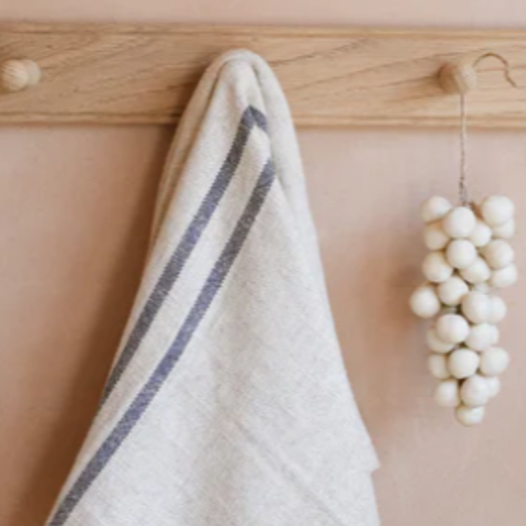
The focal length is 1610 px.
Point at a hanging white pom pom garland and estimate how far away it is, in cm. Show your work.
Location: (467, 295)
Edge pixels: (463, 94), (463, 422)
Apparent size = 422 - 94 = 328 px
Real size ≈ 24.5 cm
Depth = focal length * real size / apparent size = 1610 * 24.5 / 328 = 120.3 cm
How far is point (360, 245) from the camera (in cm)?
126.8
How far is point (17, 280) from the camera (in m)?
1.260
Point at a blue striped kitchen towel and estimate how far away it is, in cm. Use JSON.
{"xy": [230, 465], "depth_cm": 119.7}
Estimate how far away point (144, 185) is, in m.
1.248
